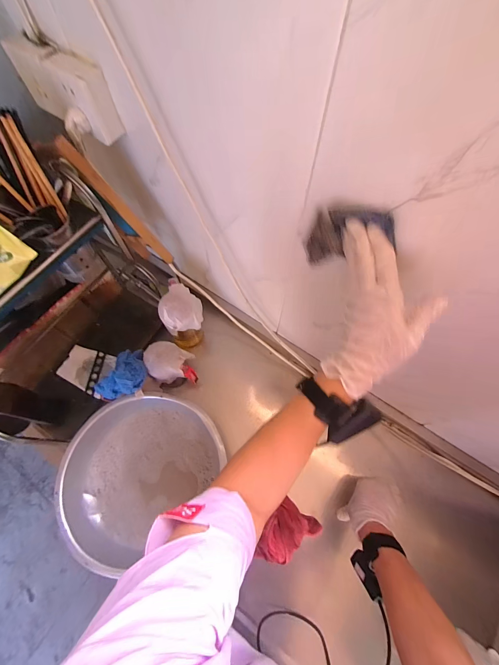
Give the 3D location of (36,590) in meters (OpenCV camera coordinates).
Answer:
(-0.870, 1.055, 1.159)

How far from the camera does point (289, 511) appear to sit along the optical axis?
1.903 feet

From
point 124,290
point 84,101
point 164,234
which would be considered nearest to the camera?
point 84,101

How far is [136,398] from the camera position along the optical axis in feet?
2.085

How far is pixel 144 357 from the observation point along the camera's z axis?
638 millimetres

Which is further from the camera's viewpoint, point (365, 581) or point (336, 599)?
point (336, 599)

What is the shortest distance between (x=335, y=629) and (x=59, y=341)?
1.031m

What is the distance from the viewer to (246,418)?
0.767 metres

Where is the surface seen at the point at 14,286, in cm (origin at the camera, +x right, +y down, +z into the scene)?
(-35.2, -6.8, 42.5)

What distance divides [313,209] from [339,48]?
0.149m

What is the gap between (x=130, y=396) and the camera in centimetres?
63.6

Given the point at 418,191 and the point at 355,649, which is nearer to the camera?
the point at 418,191

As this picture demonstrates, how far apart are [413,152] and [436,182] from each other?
0.110 feet

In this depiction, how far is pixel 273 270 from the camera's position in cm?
54.0

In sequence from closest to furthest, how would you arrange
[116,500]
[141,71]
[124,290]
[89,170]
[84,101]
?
[141,71] → [84,101] → [89,170] → [116,500] → [124,290]

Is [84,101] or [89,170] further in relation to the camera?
[89,170]

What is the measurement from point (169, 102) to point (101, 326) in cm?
57.6

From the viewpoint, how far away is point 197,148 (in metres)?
0.405

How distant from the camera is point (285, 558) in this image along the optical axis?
1.830ft

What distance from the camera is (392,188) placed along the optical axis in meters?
0.275

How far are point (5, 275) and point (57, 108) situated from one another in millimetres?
295

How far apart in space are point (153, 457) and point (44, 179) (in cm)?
55.3

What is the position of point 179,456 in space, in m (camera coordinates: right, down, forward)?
(-0.157, 0.278, 0.637)
